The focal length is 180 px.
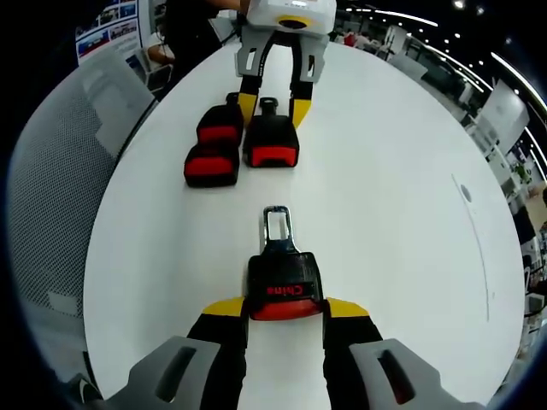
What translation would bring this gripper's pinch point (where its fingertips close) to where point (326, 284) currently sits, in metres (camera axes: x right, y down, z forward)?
(0.035, -0.002, 0.014)

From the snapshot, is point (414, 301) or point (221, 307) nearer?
point (221, 307)

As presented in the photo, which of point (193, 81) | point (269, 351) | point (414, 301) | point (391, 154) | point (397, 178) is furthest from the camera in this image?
point (193, 81)

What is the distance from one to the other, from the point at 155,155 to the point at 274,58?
0.49 metres

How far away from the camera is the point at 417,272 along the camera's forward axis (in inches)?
5.78

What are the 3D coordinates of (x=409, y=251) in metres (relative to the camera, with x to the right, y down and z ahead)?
(0.144, 0.043, 0.158)

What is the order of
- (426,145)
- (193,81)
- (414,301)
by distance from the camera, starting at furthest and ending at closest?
(193,81), (426,145), (414,301)

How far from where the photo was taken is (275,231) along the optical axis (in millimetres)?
154

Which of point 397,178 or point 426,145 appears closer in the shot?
point 397,178

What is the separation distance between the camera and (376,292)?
0.450 feet

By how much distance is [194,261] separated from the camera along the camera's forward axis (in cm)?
13.8

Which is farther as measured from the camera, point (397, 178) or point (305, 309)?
point (397, 178)

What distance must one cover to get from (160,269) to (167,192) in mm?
81

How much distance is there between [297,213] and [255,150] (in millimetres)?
72

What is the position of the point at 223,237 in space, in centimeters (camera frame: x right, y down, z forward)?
(-4.8, 2.2, 15.1)

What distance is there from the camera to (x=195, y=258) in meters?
0.14

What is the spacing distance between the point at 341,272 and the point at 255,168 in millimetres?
134

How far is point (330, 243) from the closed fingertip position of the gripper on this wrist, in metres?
0.06

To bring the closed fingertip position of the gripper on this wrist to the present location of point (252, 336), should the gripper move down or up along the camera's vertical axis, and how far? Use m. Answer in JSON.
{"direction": "down", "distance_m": 0.034}

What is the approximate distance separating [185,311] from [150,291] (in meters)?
0.04

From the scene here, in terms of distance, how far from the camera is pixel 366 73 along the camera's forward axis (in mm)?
467

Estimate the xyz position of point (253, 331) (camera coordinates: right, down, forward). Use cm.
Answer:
(-2.0, 9.2, 11.7)

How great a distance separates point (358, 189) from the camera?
18.9 cm

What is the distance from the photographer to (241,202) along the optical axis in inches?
6.63

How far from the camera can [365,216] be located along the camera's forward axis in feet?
0.57

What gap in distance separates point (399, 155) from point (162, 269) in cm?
34.3

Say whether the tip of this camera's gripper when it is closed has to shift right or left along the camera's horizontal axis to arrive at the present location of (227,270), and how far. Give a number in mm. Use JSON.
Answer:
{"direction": "left", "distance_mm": 45}
